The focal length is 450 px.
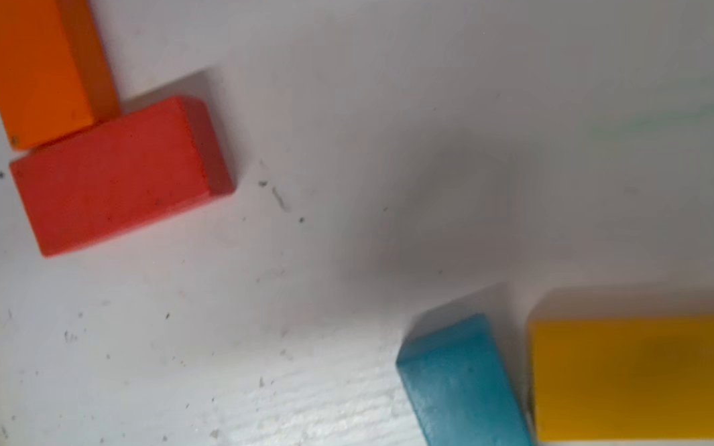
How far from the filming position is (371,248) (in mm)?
145

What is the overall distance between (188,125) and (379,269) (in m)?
0.07

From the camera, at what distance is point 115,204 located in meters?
0.14

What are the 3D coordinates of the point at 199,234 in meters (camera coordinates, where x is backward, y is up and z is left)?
(-0.155, -0.004, 0.051)

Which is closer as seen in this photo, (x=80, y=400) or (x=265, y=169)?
(x=265, y=169)

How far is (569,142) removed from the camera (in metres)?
0.13

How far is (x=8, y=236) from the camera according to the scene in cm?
16.8

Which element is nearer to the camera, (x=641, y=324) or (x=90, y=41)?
(x=641, y=324)

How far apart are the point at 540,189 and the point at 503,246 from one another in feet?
0.07

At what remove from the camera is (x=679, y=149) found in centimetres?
12.4

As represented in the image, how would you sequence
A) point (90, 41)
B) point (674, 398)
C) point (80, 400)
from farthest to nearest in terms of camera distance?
point (80, 400)
point (90, 41)
point (674, 398)

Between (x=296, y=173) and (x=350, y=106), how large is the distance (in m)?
0.03

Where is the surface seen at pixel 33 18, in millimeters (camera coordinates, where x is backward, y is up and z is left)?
(-143, 56, 94)

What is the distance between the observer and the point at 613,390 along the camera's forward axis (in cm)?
12.1

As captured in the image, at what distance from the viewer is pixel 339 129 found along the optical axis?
142mm

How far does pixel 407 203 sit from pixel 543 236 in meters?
0.04

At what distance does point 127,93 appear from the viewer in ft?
0.51

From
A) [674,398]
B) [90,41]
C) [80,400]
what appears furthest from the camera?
[80,400]

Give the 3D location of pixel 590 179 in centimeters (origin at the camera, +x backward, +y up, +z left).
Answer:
(-13.0, 1.2, -7.1)

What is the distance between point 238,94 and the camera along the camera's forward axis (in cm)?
14.7

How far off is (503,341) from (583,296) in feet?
0.09

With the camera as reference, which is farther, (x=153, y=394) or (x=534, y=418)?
(x=153, y=394)

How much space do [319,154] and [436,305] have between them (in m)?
0.06
